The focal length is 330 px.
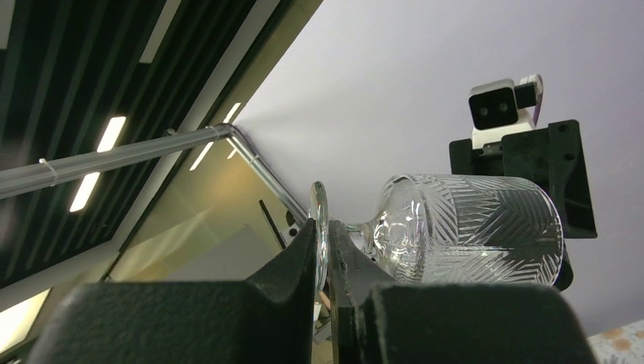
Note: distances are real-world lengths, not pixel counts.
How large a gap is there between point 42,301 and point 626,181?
16.203ft

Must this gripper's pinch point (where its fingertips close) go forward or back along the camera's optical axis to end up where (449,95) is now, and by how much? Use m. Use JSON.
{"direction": "forward", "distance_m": 0.538}

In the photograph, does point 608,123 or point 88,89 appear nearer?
point 608,123

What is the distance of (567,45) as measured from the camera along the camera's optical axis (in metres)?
0.579

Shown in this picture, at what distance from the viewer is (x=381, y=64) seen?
726 millimetres

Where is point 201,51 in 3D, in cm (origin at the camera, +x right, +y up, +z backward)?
(-90.3, 98.6, -238.7)

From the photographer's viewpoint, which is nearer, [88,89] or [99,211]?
[88,89]

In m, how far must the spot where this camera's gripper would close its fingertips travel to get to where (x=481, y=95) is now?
0.267

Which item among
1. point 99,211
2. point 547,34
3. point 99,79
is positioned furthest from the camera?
point 99,211

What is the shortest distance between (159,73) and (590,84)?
2.411 metres

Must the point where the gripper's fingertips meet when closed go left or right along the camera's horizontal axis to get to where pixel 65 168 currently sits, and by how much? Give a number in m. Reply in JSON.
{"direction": "left", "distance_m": 0.449}

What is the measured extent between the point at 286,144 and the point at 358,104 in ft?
0.767

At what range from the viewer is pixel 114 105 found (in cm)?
220.8

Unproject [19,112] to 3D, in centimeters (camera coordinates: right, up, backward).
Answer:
(-166.8, 40.0, -177.2)

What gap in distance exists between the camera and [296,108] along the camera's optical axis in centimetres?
85.1

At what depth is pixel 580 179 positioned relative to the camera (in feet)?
0.884

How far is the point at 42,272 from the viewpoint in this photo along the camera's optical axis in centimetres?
347.7

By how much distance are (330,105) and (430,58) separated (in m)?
0.251

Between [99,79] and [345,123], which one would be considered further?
[99,79]

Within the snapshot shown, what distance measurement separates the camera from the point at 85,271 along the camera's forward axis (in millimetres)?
3802

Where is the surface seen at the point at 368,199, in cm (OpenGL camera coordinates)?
(11.1, -3.4, -84.1)

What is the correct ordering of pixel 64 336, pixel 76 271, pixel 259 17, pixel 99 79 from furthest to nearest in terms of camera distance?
pixel 76 271
pixel 259 17
pixel 99 79
pixel 64 336

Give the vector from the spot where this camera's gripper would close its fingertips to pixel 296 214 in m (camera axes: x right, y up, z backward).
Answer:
(-0.078, -0.062, -0.761)

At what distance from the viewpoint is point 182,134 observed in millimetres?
804

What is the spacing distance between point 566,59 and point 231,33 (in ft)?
7.803

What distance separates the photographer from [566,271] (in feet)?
1.171

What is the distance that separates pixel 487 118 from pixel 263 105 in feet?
2.171
